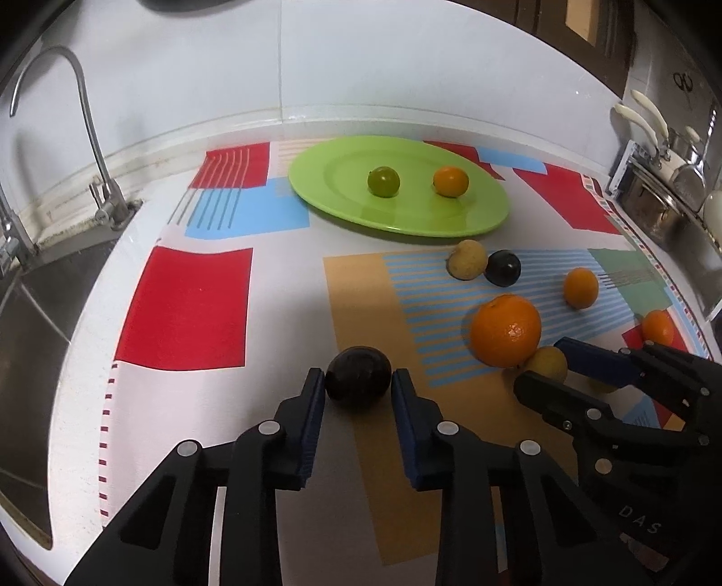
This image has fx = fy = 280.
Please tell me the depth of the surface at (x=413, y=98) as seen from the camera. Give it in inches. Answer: 11.4 inches.
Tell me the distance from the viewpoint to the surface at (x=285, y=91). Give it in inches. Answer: 10.2 inches.
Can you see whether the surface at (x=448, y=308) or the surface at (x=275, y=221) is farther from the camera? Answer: The surface at (x=275, y=221).
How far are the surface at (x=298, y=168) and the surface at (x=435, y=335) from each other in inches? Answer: 7.8 inches.
